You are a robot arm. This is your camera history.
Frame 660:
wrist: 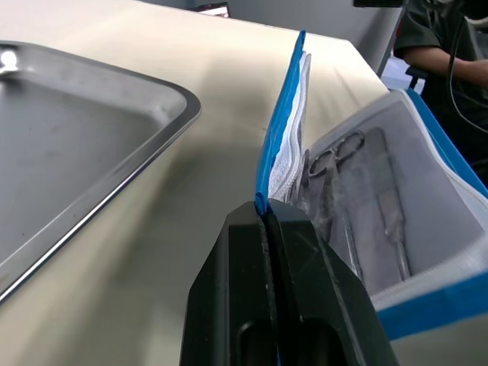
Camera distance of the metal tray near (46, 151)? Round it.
0.22m
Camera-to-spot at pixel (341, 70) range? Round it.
0.49m
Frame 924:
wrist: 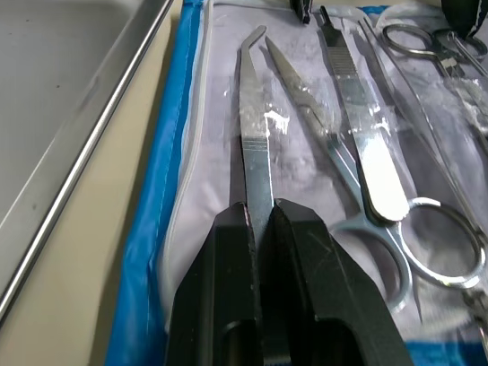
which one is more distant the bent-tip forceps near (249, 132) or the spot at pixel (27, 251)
the bent-tip forceps near (249, 132)
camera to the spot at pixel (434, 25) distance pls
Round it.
0.17m
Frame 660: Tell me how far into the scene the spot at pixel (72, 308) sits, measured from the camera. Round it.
0.14m
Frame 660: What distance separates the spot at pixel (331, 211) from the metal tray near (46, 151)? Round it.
0.18m
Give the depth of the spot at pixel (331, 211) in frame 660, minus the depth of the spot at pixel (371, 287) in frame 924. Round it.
0.12m
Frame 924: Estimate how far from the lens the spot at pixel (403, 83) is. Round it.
0.14m
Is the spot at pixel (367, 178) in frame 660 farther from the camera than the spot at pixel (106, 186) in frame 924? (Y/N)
Y
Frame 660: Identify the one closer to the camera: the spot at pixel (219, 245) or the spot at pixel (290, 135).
the spot at pixel (219, 245)
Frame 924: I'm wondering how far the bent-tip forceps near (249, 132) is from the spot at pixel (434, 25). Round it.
0.12m
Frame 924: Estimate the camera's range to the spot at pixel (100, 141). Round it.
0.12m
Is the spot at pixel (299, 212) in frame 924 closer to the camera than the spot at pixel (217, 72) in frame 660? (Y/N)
Y
